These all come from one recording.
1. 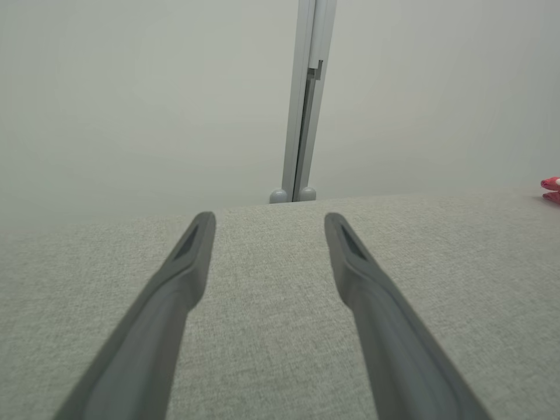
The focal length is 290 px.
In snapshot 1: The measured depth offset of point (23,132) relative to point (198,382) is 0.306 m.
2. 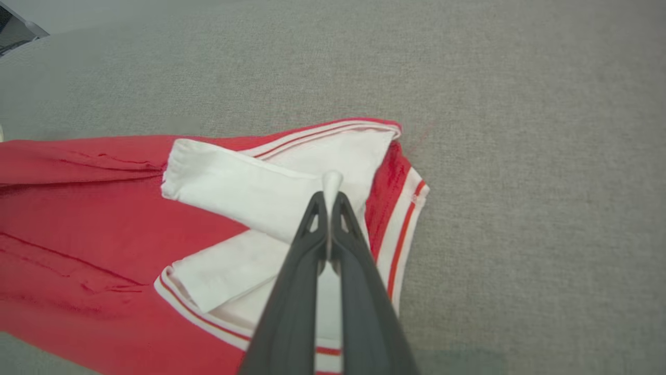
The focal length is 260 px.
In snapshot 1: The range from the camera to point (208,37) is 0.448 m.
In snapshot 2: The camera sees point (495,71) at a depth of 0.197 m.
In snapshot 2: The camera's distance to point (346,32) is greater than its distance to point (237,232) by 0.068 m.
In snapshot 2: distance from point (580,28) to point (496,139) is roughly 0.142 m
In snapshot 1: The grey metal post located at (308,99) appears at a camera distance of 0.559 m.
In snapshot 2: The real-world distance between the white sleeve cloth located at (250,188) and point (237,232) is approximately 0.042 m.
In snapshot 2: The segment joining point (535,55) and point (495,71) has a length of 0.037 m.
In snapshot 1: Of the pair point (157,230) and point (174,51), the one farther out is point (174,51).
